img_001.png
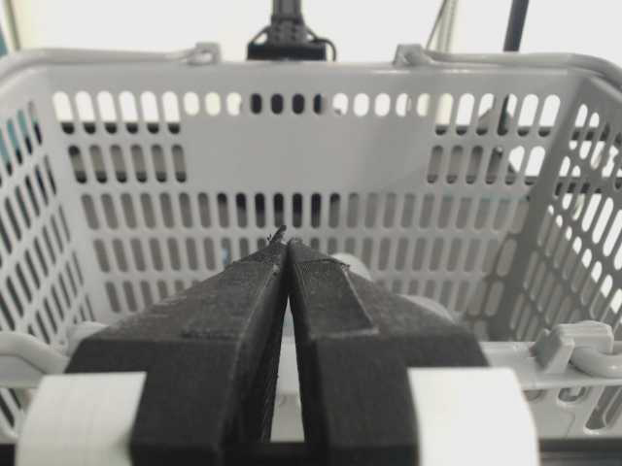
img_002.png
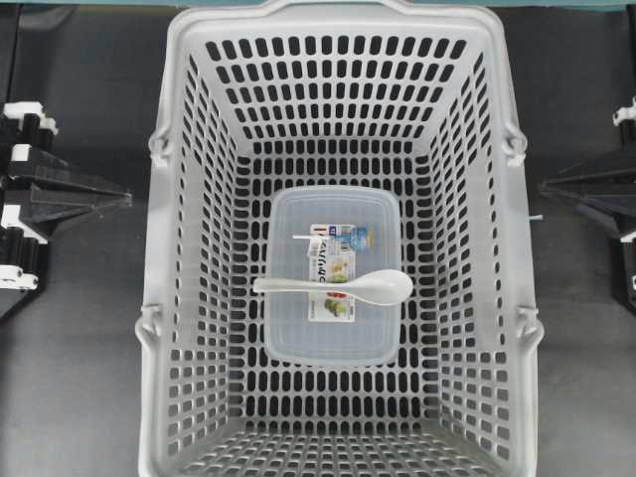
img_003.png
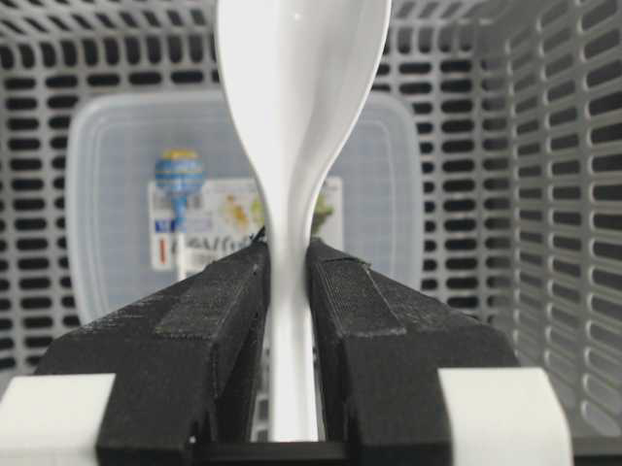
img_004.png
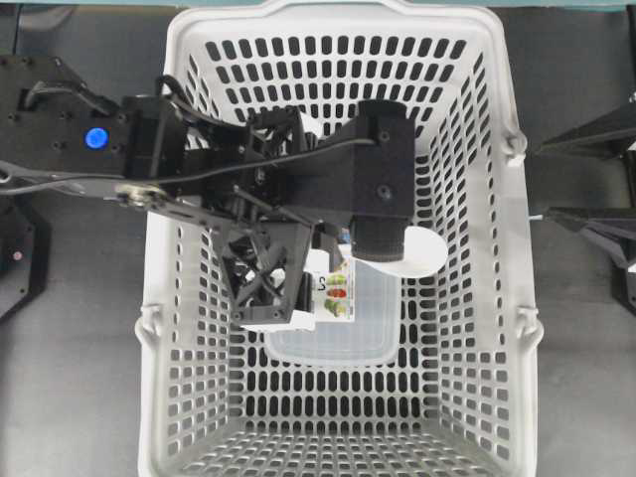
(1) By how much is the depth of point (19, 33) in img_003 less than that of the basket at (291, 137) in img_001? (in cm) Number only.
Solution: 8.3
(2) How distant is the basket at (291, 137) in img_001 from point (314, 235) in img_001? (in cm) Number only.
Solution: 9.2
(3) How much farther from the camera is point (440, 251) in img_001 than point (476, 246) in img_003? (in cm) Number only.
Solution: 9.6
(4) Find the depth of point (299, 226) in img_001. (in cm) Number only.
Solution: 54.5
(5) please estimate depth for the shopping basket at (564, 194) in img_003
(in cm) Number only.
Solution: 38.4
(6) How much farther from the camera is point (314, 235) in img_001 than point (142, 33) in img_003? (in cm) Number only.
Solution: 11.9
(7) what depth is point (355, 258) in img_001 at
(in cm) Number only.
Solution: 53.6
